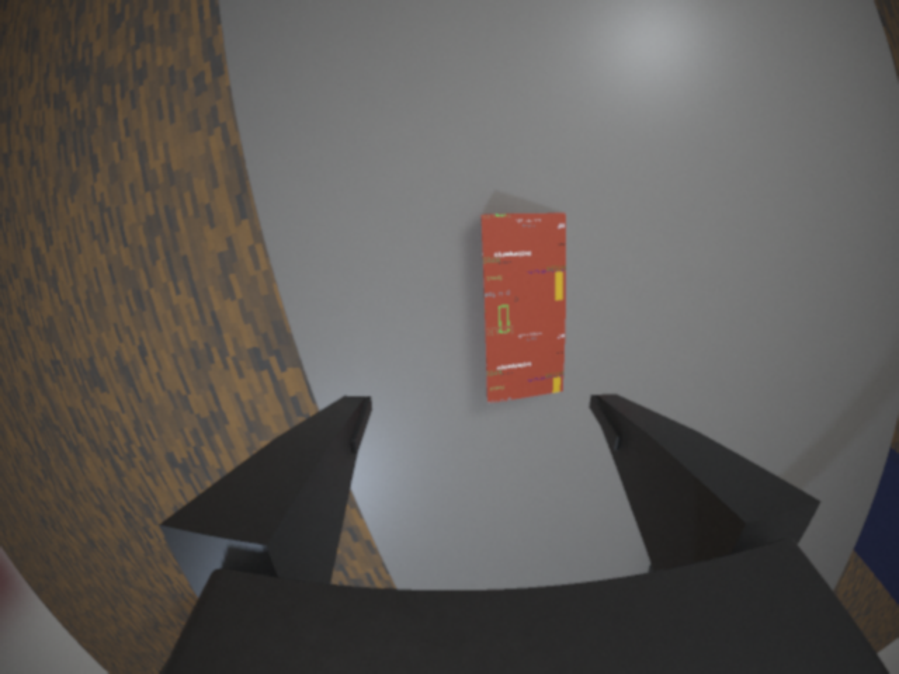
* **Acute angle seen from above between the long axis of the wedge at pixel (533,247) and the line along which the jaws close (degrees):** 87 deg
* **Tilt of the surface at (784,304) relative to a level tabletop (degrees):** 0 deg
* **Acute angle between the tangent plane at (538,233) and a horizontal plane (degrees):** 15 deg
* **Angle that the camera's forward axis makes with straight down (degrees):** 18 deg
